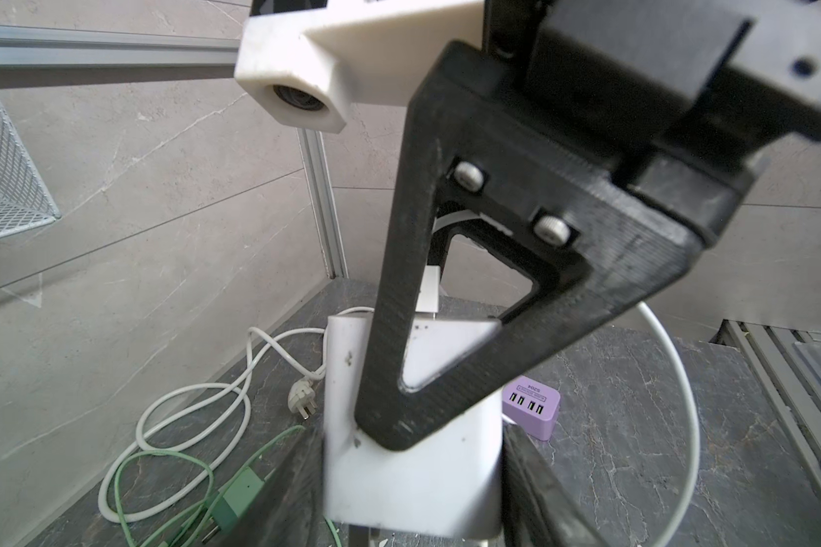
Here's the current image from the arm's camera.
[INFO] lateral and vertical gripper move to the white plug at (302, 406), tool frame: 5.6 inches to the left; 10.5 inches down
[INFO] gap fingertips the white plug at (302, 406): 15.4 inches
